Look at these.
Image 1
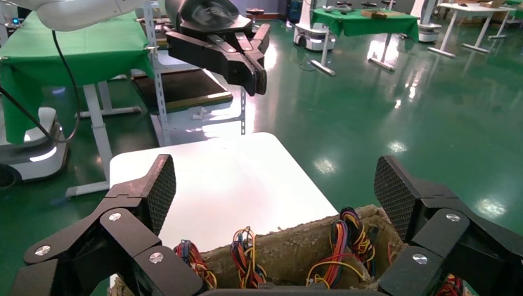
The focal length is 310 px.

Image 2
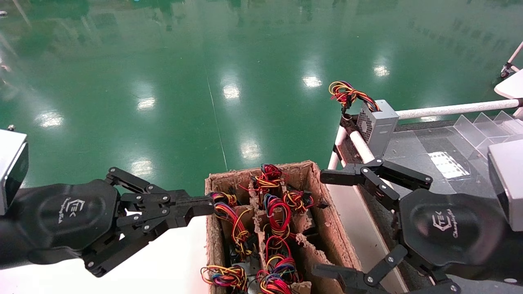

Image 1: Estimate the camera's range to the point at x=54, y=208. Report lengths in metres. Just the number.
1.49
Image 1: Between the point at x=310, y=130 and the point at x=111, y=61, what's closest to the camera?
point at x=111, y=61
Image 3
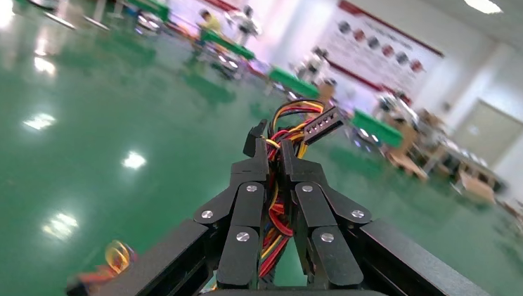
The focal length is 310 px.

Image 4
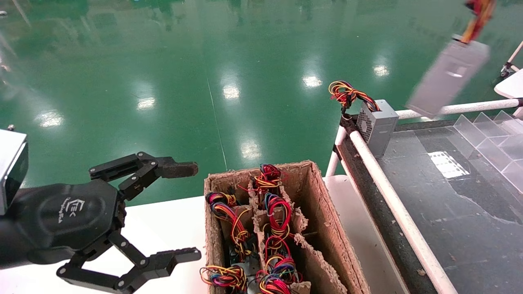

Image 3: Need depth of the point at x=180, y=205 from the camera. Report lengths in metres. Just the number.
2.10
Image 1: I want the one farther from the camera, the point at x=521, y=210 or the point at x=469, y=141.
point at x=469, y=141
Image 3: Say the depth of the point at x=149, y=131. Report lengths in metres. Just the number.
2.72
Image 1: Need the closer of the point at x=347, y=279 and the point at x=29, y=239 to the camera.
point at x=347, y=279
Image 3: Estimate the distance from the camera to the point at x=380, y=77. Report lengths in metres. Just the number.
6.36
